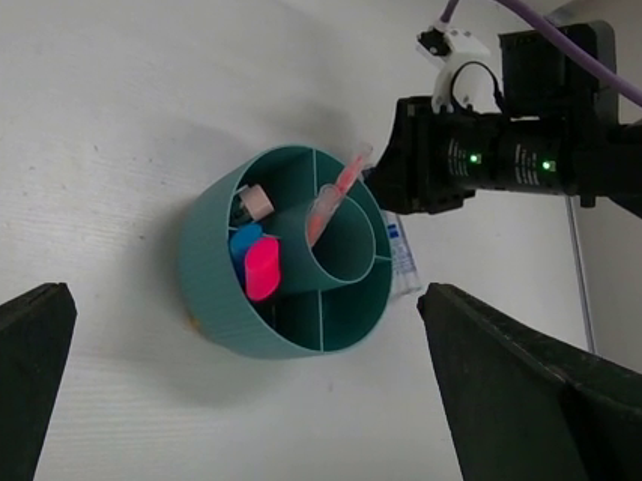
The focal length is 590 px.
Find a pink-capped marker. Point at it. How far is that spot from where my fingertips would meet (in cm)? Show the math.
Where the fingertips would meet: pixel (247, 295), depth ≈ 14.9 cm
Pink-capped marker: pixel (260, 263), depth ≈ 34.8 cm
Forward = object depth - fingertip depth = 34.8 - 14.9 = 19.9 cm
Right of the fingertips ≈ 0.0 cm
Down from the fingertips ≈ 0.3 cm
Straight-line distance = √(forward² + right² + down²) = √(19.9² + 0.0² + 0.3²) = 19.9 cm
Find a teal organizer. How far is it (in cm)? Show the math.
Position in the image: (354, 244)
Opposite edges: (177, 264), (388, 241)
Span in pixels = √((388 - 177)² + (264 - 241)²) = 212 px
Physical span ≈ 16.0 cm
Depth = focal length × physical span / span in pixels = 590 × 16.0 / 212 = 44.5 cm
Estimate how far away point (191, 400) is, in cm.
42.5
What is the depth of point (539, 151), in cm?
41.6
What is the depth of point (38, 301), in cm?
12.9
